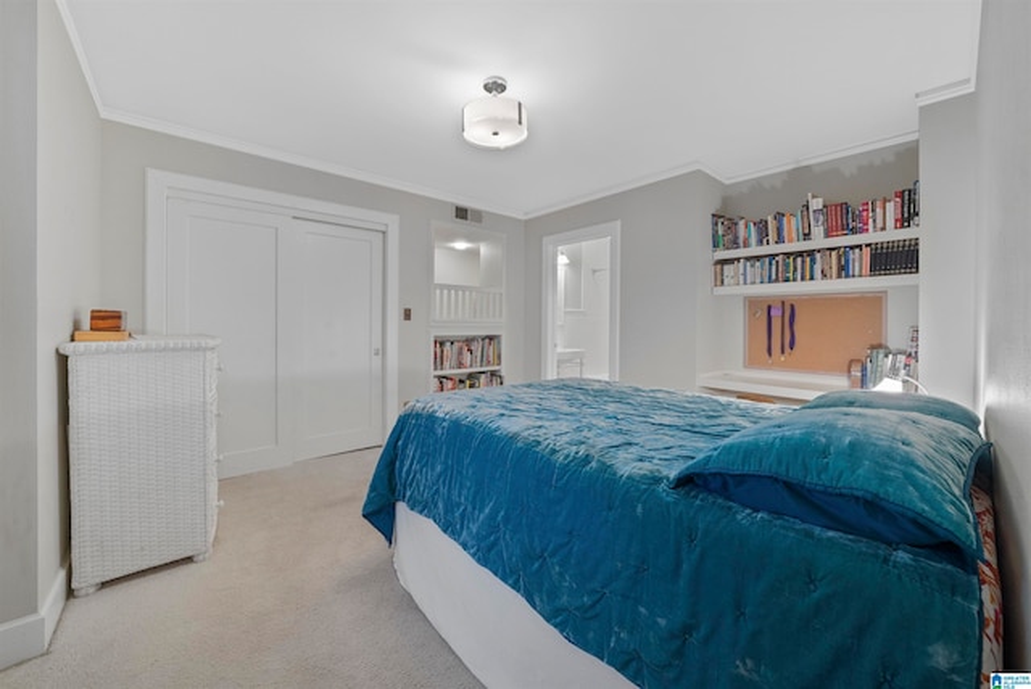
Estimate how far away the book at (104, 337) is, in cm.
190.6
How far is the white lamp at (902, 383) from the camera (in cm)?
222.5
